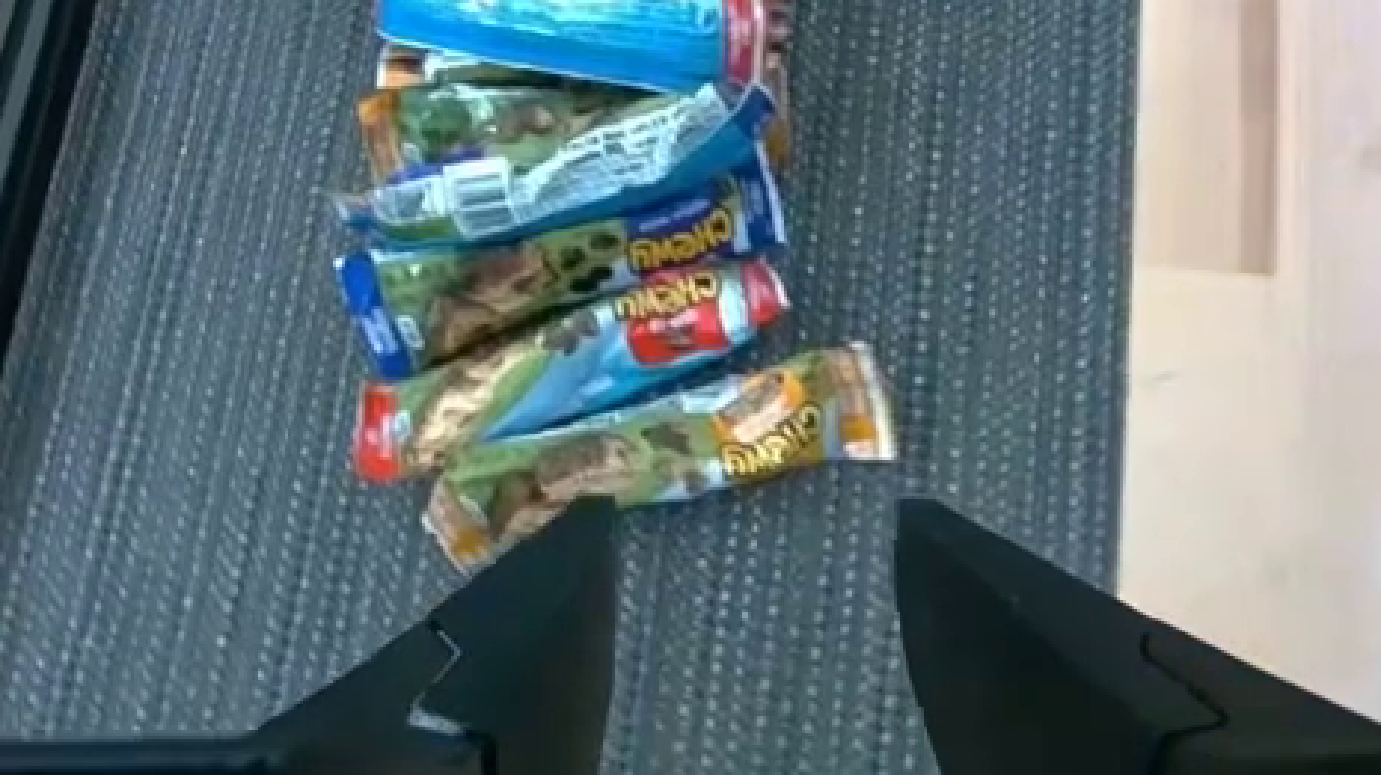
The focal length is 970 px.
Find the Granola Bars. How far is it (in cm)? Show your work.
Position in the image: (657, 449)
Edge pixels: (427, 515), (886, 395)
Apparent span = sqrt((886 - 427)^2 + (515 - 395)^2) = 474 px
Real span: about 13.6 cm
Distance from the camera = focal length * real span / apparent span = 970 * 13.6 / 474 = 27.8 cm
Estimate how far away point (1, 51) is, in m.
0.322
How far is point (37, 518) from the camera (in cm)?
30.5
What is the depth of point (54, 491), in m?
0.306
